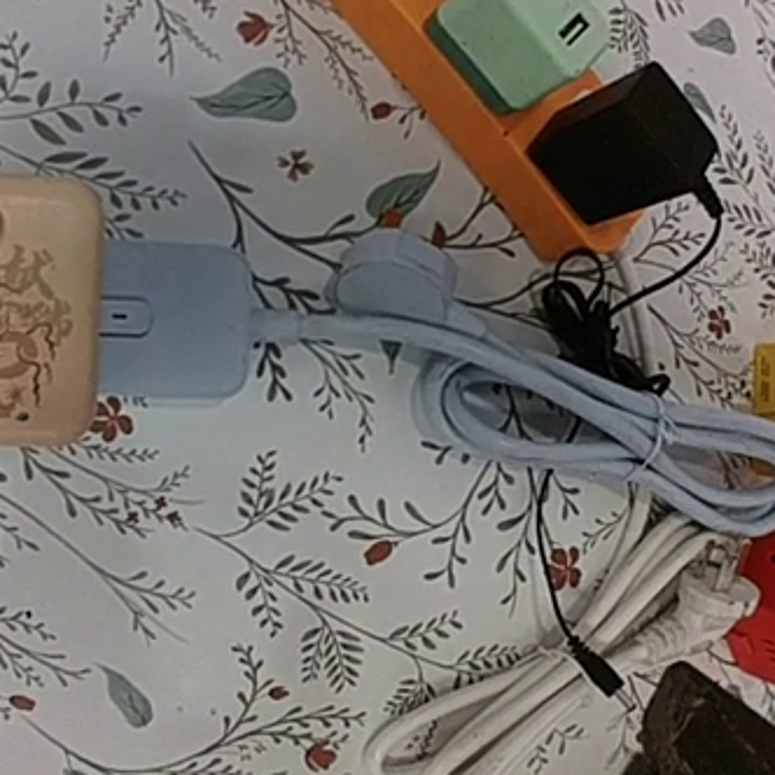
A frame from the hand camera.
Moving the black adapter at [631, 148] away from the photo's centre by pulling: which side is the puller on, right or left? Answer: right
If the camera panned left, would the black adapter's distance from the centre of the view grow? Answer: yes
